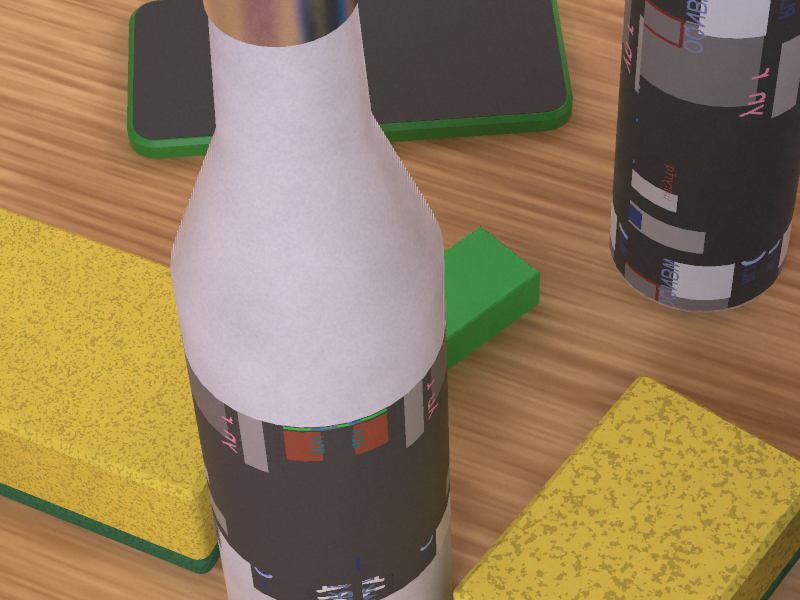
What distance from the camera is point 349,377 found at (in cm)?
45.2

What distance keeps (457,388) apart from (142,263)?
97 millimetres

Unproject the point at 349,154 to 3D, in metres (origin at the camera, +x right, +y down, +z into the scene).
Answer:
(-0.010, -0.029, 0.425)

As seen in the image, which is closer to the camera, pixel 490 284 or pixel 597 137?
pixel 490 284

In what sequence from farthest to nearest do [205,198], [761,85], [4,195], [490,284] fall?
[4,195] → [490,284] → [761,85] → [205,198]

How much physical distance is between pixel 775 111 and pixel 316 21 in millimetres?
205

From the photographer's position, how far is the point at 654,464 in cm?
55.2

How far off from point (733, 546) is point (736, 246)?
10.3cm

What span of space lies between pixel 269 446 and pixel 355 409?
23 mm

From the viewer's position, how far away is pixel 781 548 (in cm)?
54.8

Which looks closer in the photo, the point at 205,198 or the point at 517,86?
the point at 205,198

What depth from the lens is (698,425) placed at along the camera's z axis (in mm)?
560

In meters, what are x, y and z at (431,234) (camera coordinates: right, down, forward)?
(0.007, -0.014, 0.457)

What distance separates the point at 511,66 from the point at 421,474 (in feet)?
0.74

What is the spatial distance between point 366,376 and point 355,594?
8.4cm

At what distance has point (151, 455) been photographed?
0.55 metres

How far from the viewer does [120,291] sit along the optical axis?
0.59 metres

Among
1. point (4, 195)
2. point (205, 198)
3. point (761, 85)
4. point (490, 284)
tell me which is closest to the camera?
point (205, 198)

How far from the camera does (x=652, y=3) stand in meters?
0.55

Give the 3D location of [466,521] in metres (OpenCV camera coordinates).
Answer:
(0.018, 0.061, 0.584)

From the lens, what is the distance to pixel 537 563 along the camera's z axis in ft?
1.75

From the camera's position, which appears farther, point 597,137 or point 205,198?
point 597,137

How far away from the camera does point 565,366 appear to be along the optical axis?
617 mm
